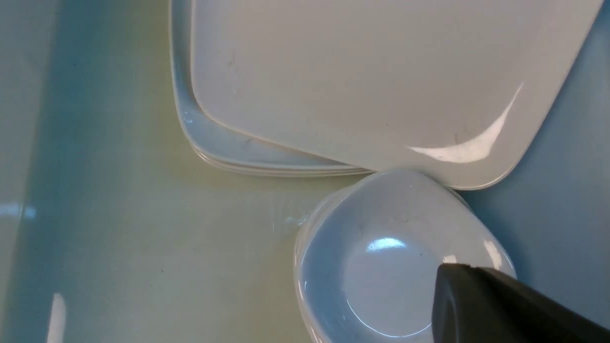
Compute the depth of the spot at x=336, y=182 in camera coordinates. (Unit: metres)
Around 0.350 m
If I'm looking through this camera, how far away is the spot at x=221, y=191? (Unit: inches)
Around 13.4 in
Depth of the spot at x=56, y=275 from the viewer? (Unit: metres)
Around 0.305 m
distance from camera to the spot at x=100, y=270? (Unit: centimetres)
Around 31.0 cm
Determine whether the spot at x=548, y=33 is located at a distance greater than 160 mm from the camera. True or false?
True
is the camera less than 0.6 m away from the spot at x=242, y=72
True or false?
True
